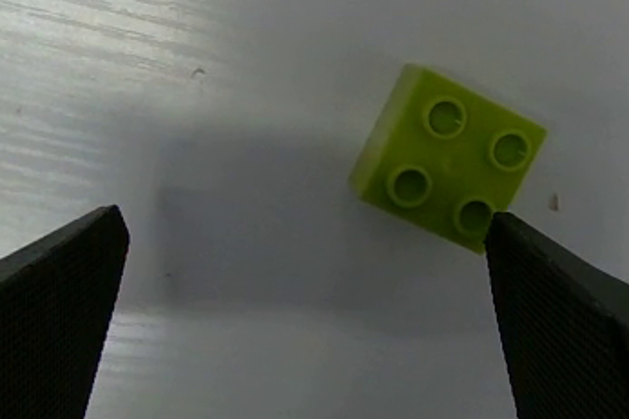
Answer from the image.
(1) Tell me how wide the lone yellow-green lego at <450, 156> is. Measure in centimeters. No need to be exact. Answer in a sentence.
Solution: To grasp the lone yellow-green lego at <450, 156>, the gripper must open about 3 cm.
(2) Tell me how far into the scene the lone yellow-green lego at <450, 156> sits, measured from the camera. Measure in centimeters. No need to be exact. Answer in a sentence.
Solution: Along the camera's viewing axis, the lone yellow-green lego at <450, 156> is 15 cm out.
